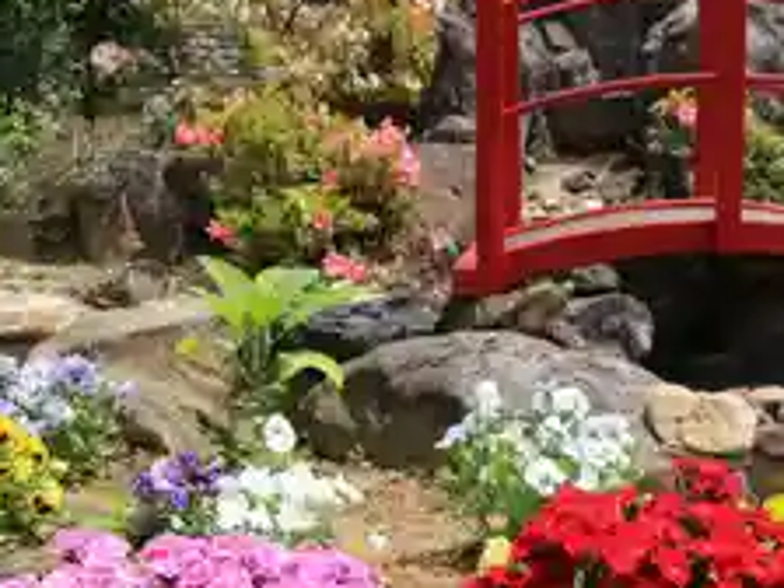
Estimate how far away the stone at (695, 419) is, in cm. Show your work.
Endpoints: (644, 410), (759, 426)
Real size: about 41.9 cm
Apparent size = sqrt((759 - 644)^2 + (426 - 410)^2) = 116 px
Focal length: about 1780 px
Distance = focal length * real size / apparent size = 1780 * 41.9 / 116 = 642.9 cm
